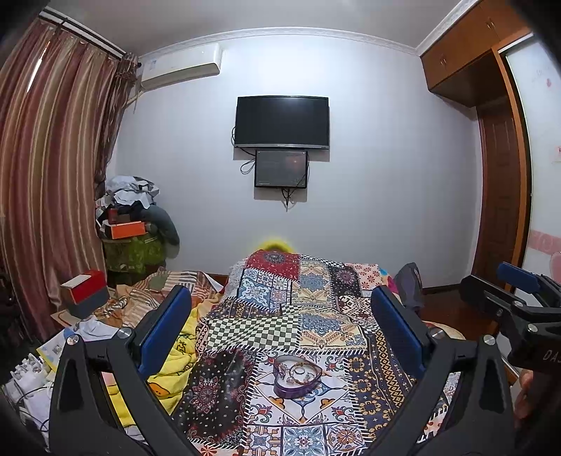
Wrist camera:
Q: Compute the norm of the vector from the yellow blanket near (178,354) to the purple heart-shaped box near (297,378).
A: 0.34 metres.
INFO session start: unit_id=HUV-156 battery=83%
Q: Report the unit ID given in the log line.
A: The unit ID is HUV-156.
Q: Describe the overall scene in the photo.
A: The photo shows a bedroom with pale walls, striped curtains on the left and dark wooden cabinetry on the right. A colourful patterned cover is spread out in the middle, with a small purple container resting on it. Clothes, boxes and other items are piled up along the left side.
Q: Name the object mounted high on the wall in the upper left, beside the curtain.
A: It is a white wall-mounted air conditioner.
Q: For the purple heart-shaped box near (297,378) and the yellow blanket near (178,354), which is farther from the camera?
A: The yellow blanket.
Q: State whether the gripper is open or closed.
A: It is open.
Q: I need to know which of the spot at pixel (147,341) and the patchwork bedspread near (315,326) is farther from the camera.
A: The patchwork bedspread near (315,326).
